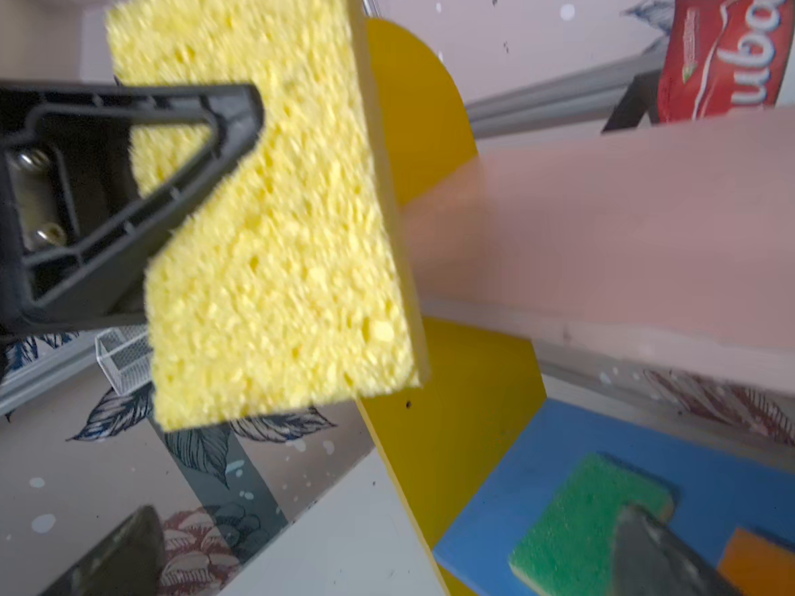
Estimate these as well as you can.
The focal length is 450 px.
If tape were laid horizontally from the left edge of the picture, which would it reach only using more tape, the green sponge at (x=559, y=560) or the yellow sponge at (x=281, y=302)?
Answer:
The green sponge
If a robot sorting these two by position mixed up its rule and ordered them left-to-right instead of right-to-left, which comes first, the yellow sponge at (x=281, y=302) or the green sponge at (x=559, y=560)?
Answer:
The yellow sponge
